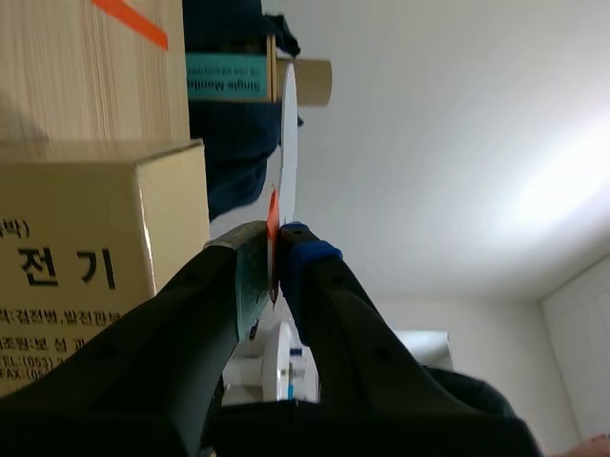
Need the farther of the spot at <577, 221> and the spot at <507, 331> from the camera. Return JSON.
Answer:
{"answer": "spot at <507, 331>"}
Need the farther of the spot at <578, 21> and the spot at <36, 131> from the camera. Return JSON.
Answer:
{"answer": "spot at <578, 21>"}
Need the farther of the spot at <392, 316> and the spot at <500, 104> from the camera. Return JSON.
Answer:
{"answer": "spot at <392, 316>"}
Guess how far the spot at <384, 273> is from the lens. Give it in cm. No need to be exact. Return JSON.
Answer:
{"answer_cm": 235}
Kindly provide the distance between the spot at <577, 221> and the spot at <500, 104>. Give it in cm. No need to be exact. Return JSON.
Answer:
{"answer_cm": 89}
